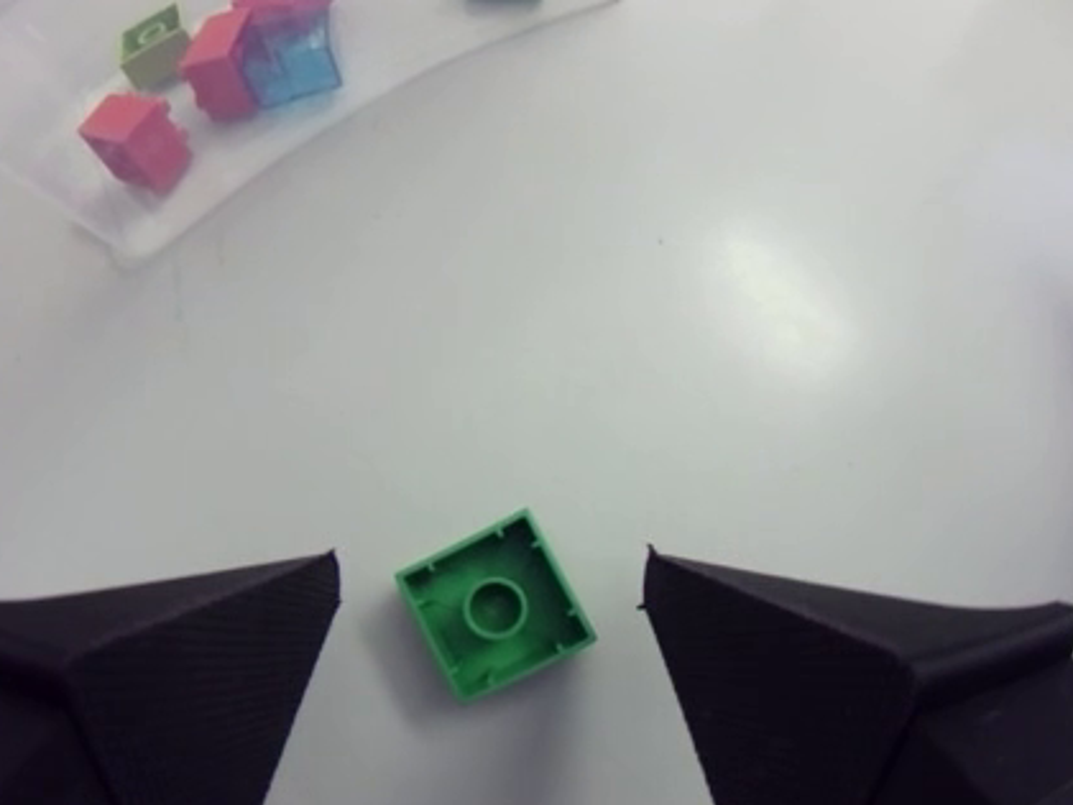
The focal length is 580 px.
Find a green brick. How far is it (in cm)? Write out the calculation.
Location: (489, 596)
Endpoints: (462, 543), (527, 674)
Size in pixels = sqrt((527 - 462)^2 + (674 - 543)^2) = 146 px
Actual size ≈ 3.1 cm
Distance = focal length * actual size / size in pixels = 580 * 3.1 / 146 = 12.3 cm
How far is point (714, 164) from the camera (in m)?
0.165
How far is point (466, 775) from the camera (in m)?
0.124
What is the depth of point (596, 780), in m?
0.121
